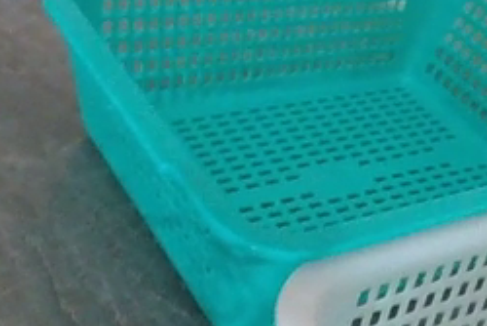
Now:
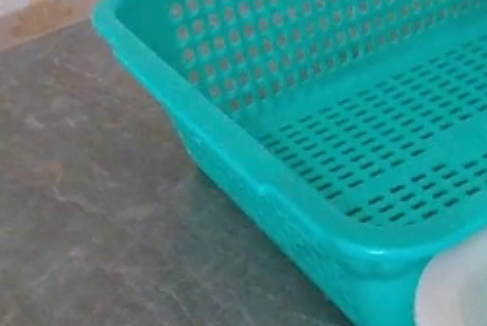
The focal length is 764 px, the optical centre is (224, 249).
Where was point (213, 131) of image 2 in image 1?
[127, 103]
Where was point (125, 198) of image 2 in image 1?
[9, 144]
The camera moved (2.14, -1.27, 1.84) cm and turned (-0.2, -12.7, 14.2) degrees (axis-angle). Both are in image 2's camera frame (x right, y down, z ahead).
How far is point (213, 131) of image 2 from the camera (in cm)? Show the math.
Same point in image 1: (127, 103)
Lens distortion: small
With the camera's turn undone = (127, 103) rotated by (0.2, 12.7, -14.2) degrees = (262, 109)
Disparity in x = 262 - 213 = 49 px
Pixels from centre = 262 - 224 = 38 px
Depth = (focal length * move right - pixels from centre * move ahead) / disparity = (764 * 2.14 - 38 * 1.84) / 49 = (1634.96 - 69.92) / 49 = 1565.04 / 49 = 31.9 cm
